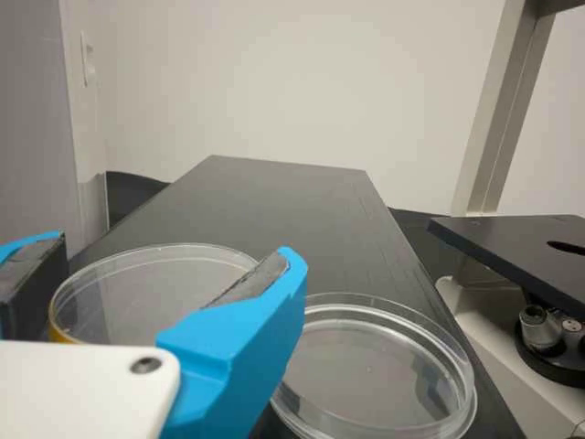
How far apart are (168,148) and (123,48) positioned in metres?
0.247

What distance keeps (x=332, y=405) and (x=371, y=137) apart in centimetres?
83.0

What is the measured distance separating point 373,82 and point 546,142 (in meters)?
0.381

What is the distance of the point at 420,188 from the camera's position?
37.72 inches

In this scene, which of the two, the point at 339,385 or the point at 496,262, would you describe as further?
the point at 496,262

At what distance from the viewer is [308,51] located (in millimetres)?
892

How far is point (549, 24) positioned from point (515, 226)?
17.8 cm

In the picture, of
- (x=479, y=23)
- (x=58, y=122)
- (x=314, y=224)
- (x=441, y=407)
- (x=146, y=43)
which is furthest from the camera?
(x=146, y=43)

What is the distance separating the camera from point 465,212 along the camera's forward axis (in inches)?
15.59

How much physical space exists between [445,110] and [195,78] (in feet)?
1.902

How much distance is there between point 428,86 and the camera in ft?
2.893

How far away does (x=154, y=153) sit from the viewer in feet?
3.348

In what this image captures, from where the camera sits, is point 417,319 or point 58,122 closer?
point 417,319

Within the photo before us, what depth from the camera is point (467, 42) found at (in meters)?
0.844

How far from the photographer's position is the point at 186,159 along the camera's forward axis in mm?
1014

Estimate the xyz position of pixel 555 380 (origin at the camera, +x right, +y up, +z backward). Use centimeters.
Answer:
(18.7, -11.6, -28.7)

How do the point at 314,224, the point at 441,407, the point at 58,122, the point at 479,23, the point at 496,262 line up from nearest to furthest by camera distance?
the point at 441,407, the point at 496,262, the point at 314,224, the point at 58,122, the point at 479,23

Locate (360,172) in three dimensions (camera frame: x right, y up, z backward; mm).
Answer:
(103, 71, -609)

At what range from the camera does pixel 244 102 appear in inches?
37.33

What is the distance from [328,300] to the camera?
21.6 centimetres

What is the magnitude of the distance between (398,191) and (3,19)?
797mm

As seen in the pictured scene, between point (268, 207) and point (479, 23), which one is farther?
point (479, 23)

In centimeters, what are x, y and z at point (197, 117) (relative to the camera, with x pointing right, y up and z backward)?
(-23.3, 24.7, -97.5)
